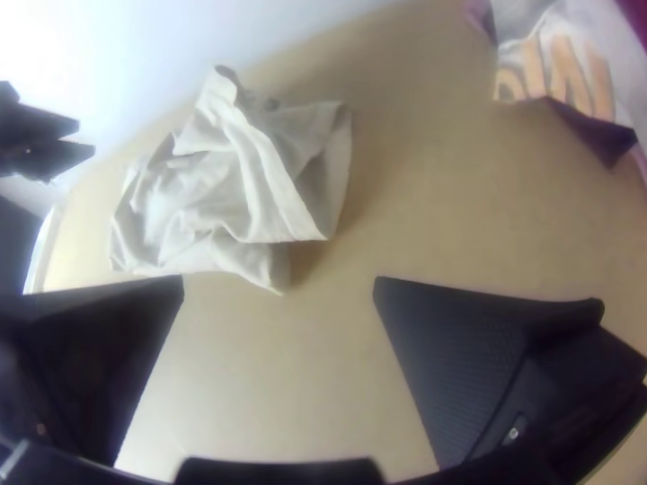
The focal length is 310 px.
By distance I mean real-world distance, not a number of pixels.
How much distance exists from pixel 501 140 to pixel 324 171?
0.535ft

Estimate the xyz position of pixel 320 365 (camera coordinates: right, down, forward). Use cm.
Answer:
(0.0, 9.3, 22.2)

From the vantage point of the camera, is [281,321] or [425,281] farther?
[281,321]

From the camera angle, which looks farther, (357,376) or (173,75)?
(173,75)

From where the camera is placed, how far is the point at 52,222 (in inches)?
24.71

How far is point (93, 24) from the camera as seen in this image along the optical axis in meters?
0.36

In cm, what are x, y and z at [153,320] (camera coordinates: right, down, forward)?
(-5.2, 2.6, 8.3)

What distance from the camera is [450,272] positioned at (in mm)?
204

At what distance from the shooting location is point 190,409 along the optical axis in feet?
0.83

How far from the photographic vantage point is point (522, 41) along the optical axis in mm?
156

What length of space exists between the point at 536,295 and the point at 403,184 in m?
0.14

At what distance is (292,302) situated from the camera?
25.1 centimetres

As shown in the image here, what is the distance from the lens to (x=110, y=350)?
0.200 ft

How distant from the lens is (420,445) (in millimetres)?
169

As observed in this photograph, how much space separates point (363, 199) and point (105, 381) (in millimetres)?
226

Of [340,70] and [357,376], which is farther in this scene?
[340,70]

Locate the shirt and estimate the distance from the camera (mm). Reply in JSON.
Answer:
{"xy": [227, 180], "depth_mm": 270}

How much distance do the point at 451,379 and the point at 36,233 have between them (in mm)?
1941
